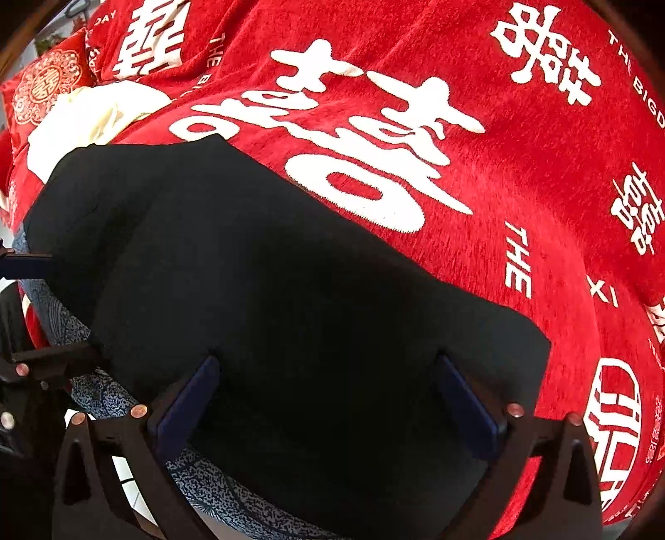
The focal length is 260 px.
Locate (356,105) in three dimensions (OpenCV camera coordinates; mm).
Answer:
(43, -254, 299)

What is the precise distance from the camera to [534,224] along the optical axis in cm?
23.7

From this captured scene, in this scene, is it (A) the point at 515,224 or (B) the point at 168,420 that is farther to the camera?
(A) the point at 515,224

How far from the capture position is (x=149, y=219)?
13.7 centimetres

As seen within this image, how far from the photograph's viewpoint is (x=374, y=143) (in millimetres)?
247

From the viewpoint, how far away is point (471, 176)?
10.00 inches

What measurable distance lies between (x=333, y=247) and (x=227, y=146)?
0.406 feet

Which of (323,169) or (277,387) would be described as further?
(323,169)

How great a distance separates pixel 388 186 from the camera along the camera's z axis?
20.8cm

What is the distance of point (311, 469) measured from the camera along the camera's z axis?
3.54 inches

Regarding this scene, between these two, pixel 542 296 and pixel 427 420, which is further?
pixel 542 296

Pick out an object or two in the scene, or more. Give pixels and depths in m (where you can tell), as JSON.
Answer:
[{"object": "red cushion", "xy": [45, 87]}, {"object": "blanket", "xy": [520, 175], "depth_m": 0.273}, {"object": "cream-white cloth", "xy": [91, 121]}, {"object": "pants", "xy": [291, 299], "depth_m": 0.122}]

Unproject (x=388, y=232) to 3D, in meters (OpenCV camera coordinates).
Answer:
(0.045, -0.037, 0.180)

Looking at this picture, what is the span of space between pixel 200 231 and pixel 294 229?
0.06 m

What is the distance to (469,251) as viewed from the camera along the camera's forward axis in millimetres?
185

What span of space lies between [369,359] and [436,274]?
0.291ft

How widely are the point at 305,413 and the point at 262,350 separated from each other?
0.03 metres

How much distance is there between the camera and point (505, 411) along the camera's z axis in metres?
0.06
